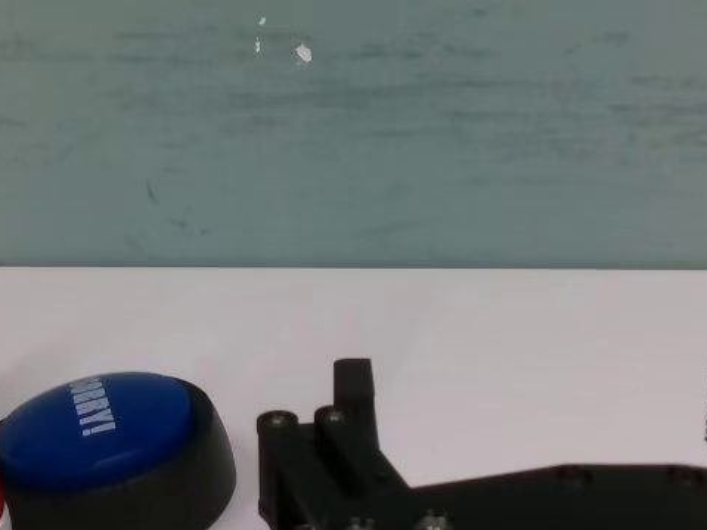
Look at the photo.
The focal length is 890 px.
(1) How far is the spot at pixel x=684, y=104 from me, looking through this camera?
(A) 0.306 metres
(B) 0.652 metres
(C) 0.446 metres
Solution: C
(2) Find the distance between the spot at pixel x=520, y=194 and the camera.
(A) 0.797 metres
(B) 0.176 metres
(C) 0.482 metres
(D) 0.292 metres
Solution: C
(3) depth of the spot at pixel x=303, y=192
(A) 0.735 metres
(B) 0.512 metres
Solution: B
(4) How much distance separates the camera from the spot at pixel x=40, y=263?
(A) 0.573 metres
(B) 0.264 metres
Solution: A
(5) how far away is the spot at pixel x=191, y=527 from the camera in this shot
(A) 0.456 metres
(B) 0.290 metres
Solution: B
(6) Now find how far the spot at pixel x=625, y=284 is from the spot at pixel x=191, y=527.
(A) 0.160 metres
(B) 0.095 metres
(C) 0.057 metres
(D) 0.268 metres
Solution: D
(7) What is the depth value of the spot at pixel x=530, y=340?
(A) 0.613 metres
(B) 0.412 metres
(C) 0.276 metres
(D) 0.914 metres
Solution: B
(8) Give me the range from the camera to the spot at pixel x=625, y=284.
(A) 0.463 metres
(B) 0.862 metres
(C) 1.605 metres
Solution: A
